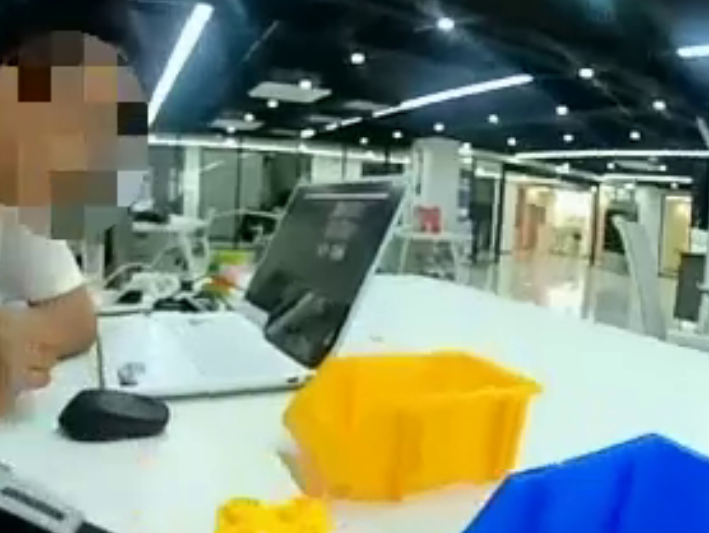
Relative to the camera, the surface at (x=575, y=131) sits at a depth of 5.026 metres.
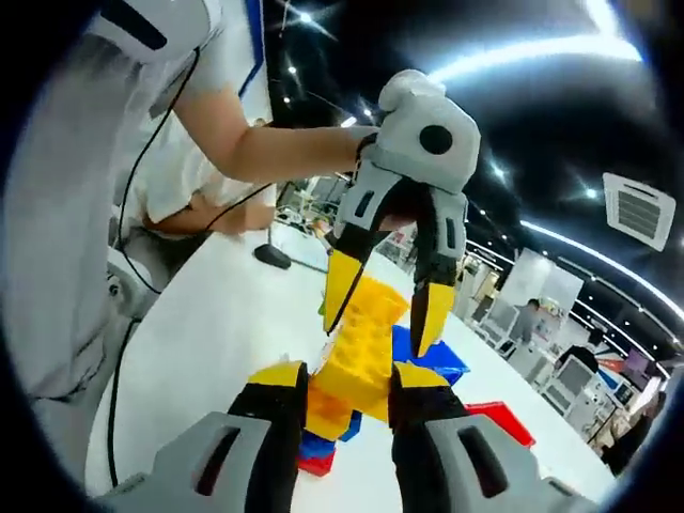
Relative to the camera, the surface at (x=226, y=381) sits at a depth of 0.190 metres.
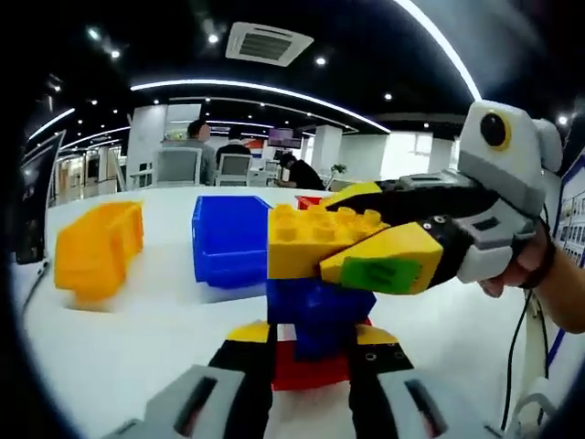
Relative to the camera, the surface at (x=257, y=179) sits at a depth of 2.919 metres.
